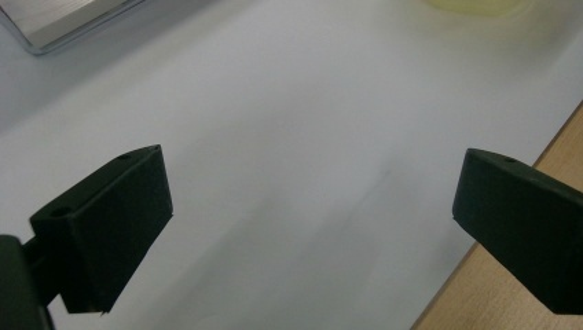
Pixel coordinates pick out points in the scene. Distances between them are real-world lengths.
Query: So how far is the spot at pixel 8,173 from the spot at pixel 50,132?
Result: 2.7 cm
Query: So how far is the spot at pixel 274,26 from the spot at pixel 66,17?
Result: 12.8 cm
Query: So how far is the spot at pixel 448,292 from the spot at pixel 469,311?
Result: 0.9 cm
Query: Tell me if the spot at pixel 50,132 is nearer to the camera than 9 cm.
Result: no
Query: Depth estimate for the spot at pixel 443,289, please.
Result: 11.5 cm
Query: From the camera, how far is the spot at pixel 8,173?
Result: 14.9 cm
